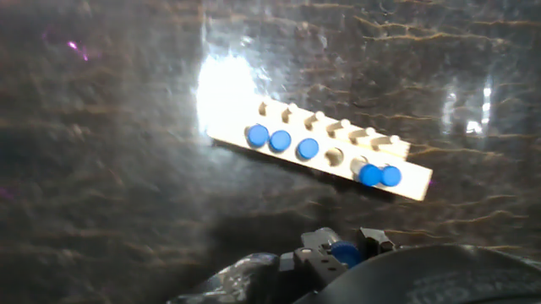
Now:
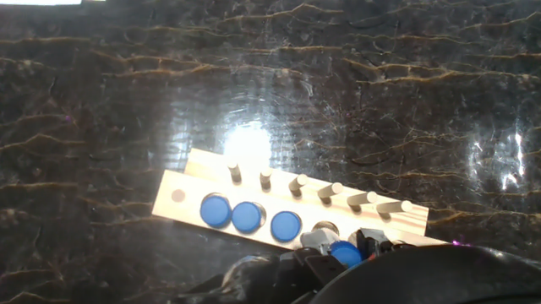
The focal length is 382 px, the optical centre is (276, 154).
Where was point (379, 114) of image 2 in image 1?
[379, 66]
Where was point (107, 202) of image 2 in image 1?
[158, 126]
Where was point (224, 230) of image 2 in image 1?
[259, 150]
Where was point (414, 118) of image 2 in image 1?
[407, 71]
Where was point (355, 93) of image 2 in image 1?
[361, 47]
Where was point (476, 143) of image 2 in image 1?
[452, 94]
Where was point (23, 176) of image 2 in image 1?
[86, 101]
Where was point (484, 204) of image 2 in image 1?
[452, 143]
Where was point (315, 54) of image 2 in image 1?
[331, 11]
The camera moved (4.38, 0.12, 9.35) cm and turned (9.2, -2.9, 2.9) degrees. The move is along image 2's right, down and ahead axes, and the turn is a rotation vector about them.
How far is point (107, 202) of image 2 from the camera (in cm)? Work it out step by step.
Same point in image 1: (158, 126)
Lens distortion: small
With the camera's turn undone = (158, 126) rotated by (-9.2, 2.9, -2.9) degrees = (179, 193)
Disparity in x = 179 - 107 = 72 px
Pixels from centre = 179 - 276 = -97 px
Depth = (focal length * move right - pixels from centre * move ahead) / disparity = (382 * 4.38 - (-97) * 9.35) / 72 = (1673.16 - (-906.95)) / 72 = 2580.11 / 72 = 35.8 cm
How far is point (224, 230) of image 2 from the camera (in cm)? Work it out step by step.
Same point in image 1: (259, 150)
Lens distortion: small
With the camera's turn undone = (259, 150) rotated by (-9.2, 2.9, -2.9) degrees = (280, 212)
Disparity in x = 280 - 224 = 56 px
Pixels from centre = 280 - 276 = 4 px
Depth = (focal length * move right - pixels from centre * move ahead) / disparity = (382 * 4.38 - 4 * 9.35) / 56 = (1673.16 - 37.4) / 56 = 1635.76 / 56 = 29.2 cm
